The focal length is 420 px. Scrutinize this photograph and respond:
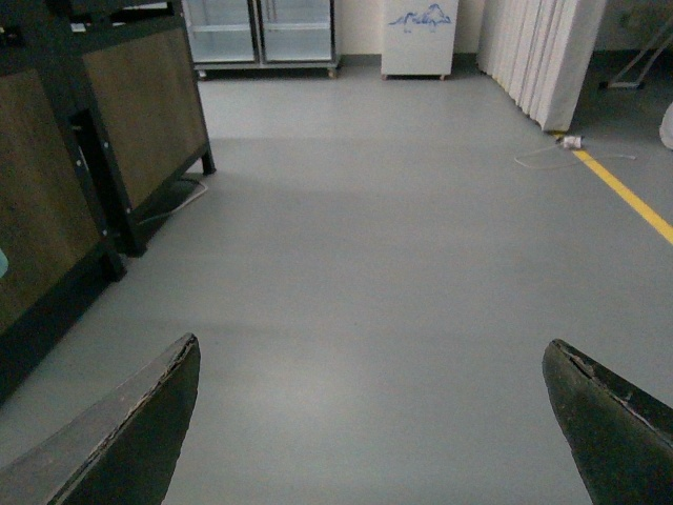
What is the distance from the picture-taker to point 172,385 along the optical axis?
3.27 inches

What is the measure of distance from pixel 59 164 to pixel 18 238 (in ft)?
0.698

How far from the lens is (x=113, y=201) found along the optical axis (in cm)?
118.9

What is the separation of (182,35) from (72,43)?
642mm

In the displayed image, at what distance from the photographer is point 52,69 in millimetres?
956

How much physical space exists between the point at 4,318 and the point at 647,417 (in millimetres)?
1073

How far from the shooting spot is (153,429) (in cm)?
7.7

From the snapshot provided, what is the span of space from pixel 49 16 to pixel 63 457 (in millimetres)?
1227

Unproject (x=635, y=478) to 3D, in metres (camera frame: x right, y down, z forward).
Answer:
(0.052, 0.039, 0.073)

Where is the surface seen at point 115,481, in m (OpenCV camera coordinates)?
(-0.036, 0.037, 0.068)

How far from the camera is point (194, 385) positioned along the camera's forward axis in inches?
3.71

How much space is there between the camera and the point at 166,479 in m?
0.084

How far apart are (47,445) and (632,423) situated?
97 millimetres

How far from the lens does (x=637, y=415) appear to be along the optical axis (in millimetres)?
72

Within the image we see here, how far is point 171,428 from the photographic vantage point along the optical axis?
8.4cm

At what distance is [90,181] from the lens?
1089 millimetres

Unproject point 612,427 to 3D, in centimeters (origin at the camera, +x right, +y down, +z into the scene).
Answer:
(5.1, 3.2, 7.7)
